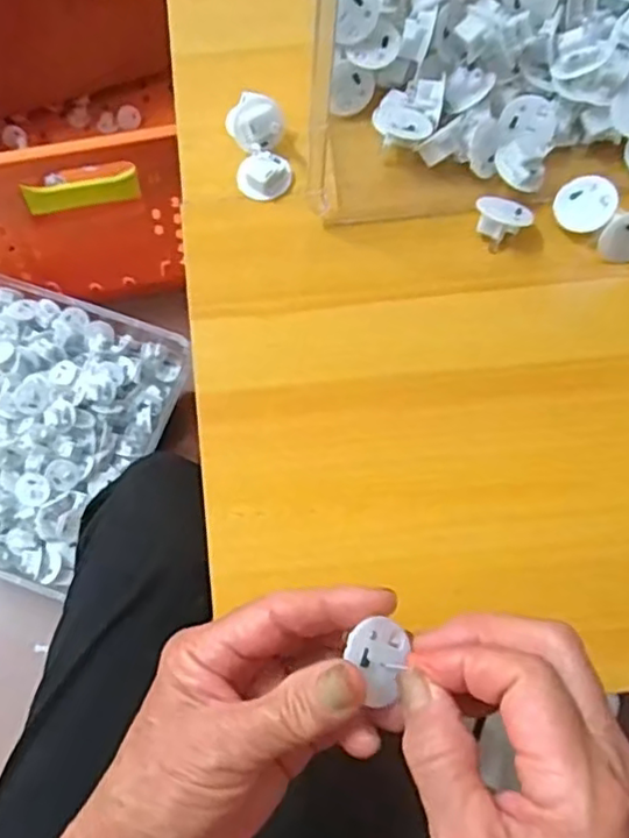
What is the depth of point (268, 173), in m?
0.436
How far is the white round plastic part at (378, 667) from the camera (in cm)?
27.7
